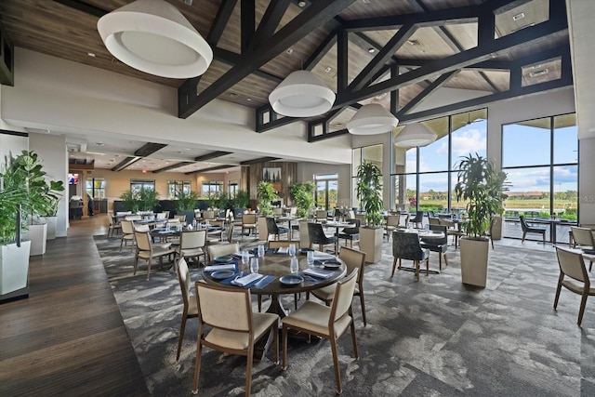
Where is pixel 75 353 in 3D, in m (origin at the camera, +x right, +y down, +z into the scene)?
(-2.06, 1.44, 2.48)

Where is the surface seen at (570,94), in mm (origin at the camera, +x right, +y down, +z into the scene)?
(7776, -2967, 7590)

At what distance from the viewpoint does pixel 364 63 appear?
7.41 meters

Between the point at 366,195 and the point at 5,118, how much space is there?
770 cm

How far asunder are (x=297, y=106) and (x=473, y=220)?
11.9 feet

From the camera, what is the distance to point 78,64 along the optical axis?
6.06 metres

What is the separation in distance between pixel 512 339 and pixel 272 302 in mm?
2516

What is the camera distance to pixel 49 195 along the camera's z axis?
6.26m

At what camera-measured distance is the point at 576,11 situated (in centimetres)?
247

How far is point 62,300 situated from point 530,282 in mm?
7199

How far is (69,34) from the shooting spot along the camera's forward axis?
5.09 metres

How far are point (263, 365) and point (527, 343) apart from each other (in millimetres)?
2656

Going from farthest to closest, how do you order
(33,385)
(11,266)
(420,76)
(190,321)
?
(420,76) > (11,266) > (190,321) > (33,385)

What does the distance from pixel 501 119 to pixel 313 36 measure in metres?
7.01

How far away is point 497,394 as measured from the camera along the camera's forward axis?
6.61 feet

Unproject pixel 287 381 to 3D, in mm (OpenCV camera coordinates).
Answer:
(-77, 1449, 2107)

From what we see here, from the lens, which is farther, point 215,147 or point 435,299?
point 215,147

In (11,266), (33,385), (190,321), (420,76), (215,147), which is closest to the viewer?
(33,385)

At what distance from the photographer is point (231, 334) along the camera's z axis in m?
2.01

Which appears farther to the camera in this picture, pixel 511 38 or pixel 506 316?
pixel 511 38

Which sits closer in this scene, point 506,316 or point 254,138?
point 506,316

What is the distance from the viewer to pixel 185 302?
2.39 meters

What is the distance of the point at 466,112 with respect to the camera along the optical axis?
9578 millimetres
